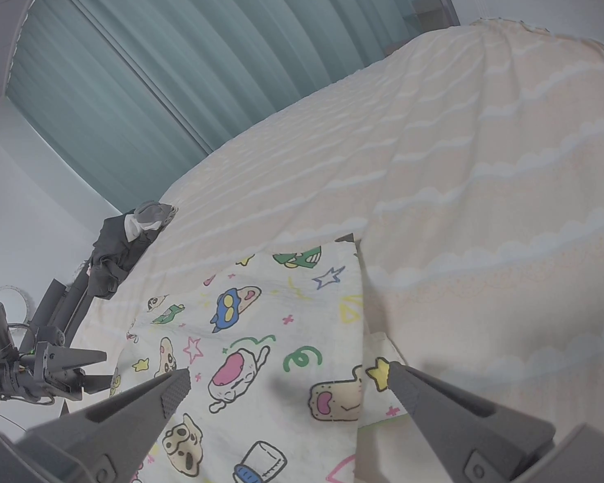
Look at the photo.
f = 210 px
### Which one is farther, camera-wise: the surface at (163, 105) or the surface at (259, 443)?
the surface at (163, 105)

### Estimate the distance between the camera and the surface at (185, 244). No need to be exact.
0.43 m

### What's the distance from my viewpoint to the surface at (288, 113)? No need to be exact.
0.84 m

### Quick one: depth of the surface at (344, 130)? No need to be exact.
0.40 m

